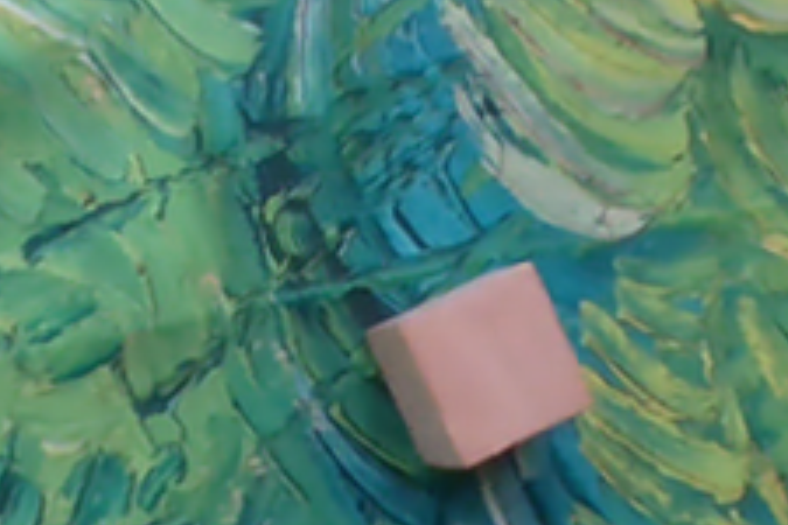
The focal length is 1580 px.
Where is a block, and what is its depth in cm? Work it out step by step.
Pixel: (474, 355)
Edge pixels: (447, 296), (517, 445)
Size in pixels = sqrt((517 - 447)^2 + (445 - 296)^2) = 165 px
Actual size: about 3.1 cm
Distance from the camera = focal length * actual size / size in pixels = 1580 * 3.1 / 165 = 29.7 cm
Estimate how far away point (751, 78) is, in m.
0.339
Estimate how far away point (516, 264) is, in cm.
32.8
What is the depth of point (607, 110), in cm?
33.4
